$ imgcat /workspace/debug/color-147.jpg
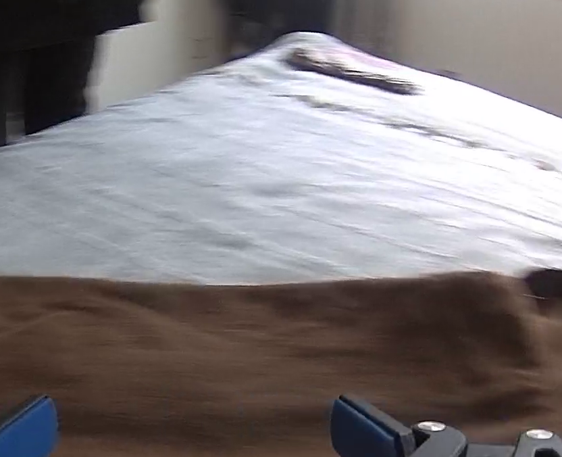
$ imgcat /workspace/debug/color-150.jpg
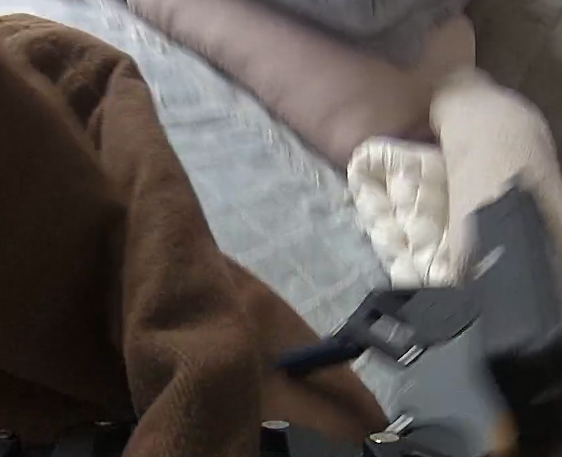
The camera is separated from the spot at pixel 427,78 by 738 millimeters.
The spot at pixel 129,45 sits 748 millimeters from the camera.
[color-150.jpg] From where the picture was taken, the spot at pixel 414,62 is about 731 millimeters away.
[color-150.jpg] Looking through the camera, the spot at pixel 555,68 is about 972 millimeters away.
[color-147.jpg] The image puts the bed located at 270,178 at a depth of 535 millimeters.
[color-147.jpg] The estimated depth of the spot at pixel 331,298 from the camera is 342 millimeters.
